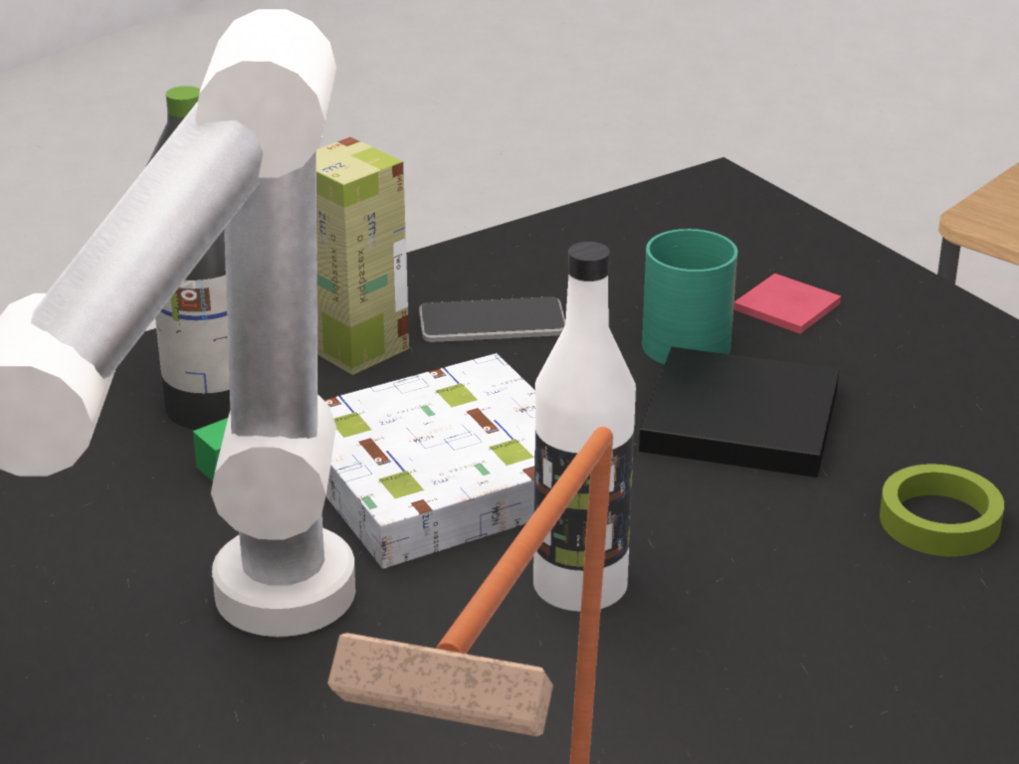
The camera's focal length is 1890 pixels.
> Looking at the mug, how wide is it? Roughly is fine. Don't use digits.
Eight centimetres.
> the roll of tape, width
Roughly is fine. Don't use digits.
Ten centimetres.
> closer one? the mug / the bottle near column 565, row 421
The bottle.
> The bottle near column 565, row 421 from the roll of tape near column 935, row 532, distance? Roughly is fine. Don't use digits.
Thirty-five centimetres.
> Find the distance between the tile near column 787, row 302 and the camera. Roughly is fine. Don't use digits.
One hundred ninety-one centimetres.
